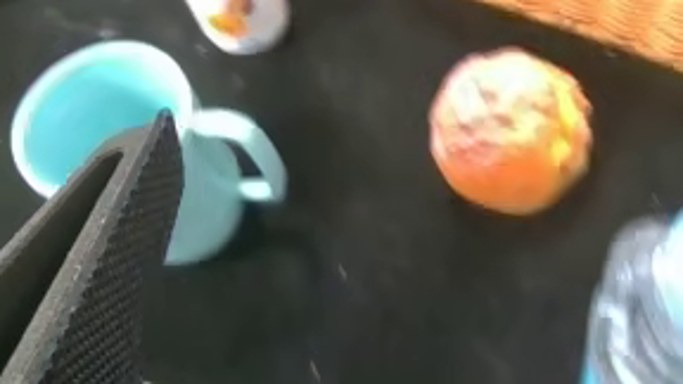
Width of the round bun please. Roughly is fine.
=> around 77mm
